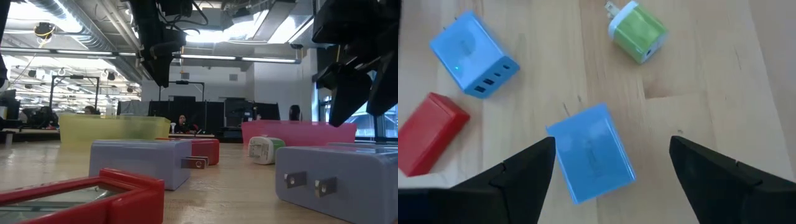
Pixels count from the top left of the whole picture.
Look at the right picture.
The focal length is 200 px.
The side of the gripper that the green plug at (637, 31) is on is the right.
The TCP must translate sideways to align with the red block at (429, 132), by 148 mm to the left.
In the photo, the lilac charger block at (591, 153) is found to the left of the gripper.
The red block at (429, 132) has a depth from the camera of 165 mm.
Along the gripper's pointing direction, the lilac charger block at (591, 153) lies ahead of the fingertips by 19 mm.
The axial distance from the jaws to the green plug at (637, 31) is 58 mm.
